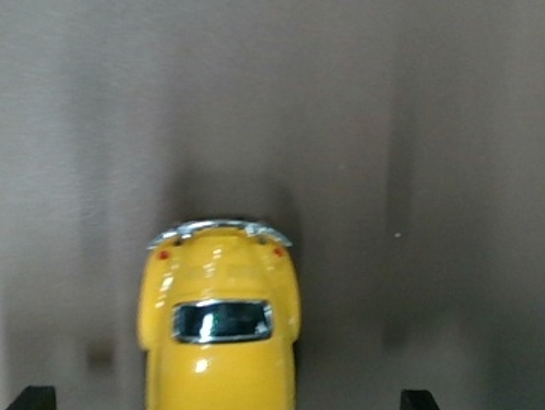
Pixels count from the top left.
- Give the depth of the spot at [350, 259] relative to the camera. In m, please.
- The depth is 0.169 m.
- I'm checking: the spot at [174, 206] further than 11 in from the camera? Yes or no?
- no
